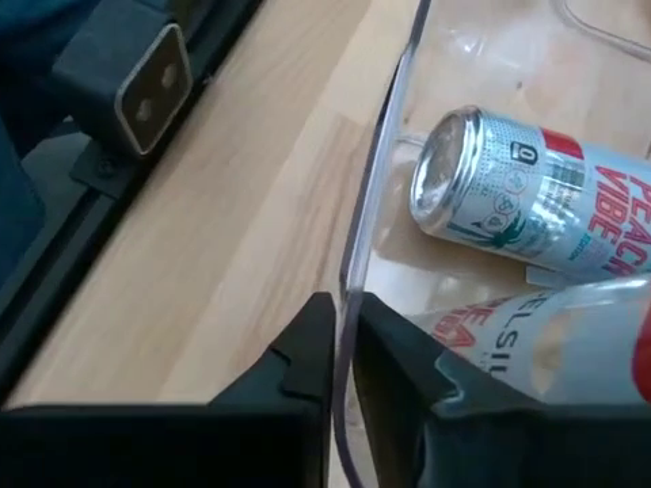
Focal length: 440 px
| camera distance the spot at column 342, row 64 minus the spot at column 240, row 244 (cm) | 3.2 |
| the spot at column 631, row 91 range from camera (cm) | 27.2 |
| the spot at column 187, row 109 distance from lens (cm) | 20.6 |
| distance from camera to the spot at column 132, row 247 (cm) | 18.6 |
| extra depth of the spot at column 643, row 134 over the spot at column 284, row 179 (cm) | 5.8 |
